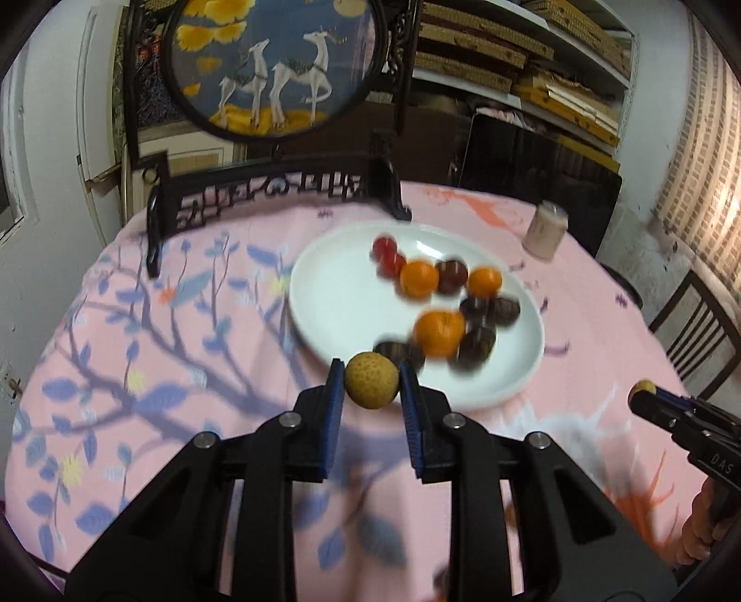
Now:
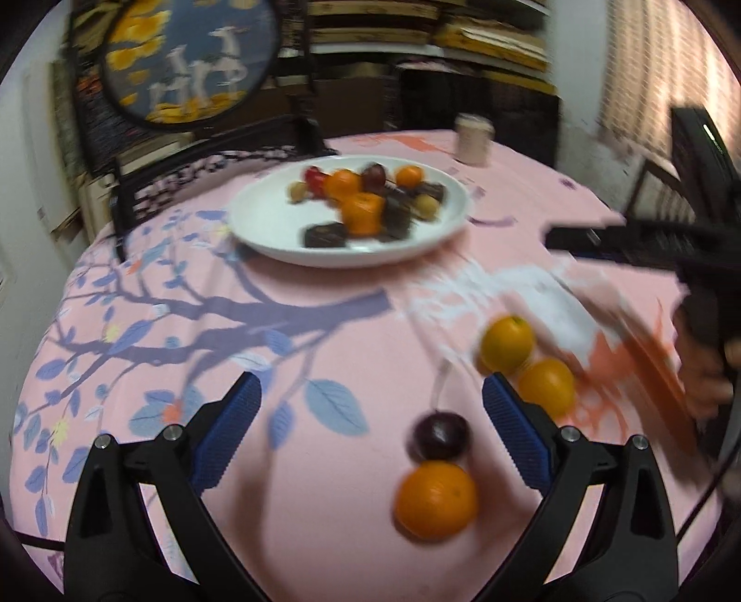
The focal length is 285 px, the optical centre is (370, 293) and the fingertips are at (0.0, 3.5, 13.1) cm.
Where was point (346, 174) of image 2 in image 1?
[426, 268]
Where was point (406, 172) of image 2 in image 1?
[484, 275]
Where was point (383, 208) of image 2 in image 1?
[463, 337]
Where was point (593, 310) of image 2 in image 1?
[611, 465]
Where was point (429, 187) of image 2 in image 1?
[504, 302]
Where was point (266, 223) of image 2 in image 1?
[328, 300]
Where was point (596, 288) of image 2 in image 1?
[619, 439]
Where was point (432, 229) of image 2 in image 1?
[506, 368]
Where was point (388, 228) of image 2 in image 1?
[462, 356]
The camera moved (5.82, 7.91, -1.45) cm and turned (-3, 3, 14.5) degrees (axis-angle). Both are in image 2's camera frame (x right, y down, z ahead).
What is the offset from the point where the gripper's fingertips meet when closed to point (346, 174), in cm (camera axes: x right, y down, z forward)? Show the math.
Same point in image 1: (426, 268)
Lens distortion: too large to triangulate
Estimated depth ≈ 29.2 cm
Right of the camera ≈ -2.7 cm
Down from the camera ≈ -13.1 cm
From the fingertips = (right, down, depth) - fingertips = (-2.7, -13.1, 29.2) - (0.0, 3.5, 13.1) = (-2.7, -16.6, 16.1) cm
Between the fingers? no
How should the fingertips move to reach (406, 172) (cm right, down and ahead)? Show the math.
Same point in image 1: (484, 275)
Lens distortion: too large to triangulate
Estimated depth ≈ 31.7 cm
Right of the camera ≈ 4.3 cm
Down from the camera ≈ -14.5 cm
From the fingertips = (right, down, depth) - fingertips = (4.3, -14.5, 31.7) - (0.0, 3.5, 13.1) = (4.3, -18.0, 18.6) cm
Between the fingers? no
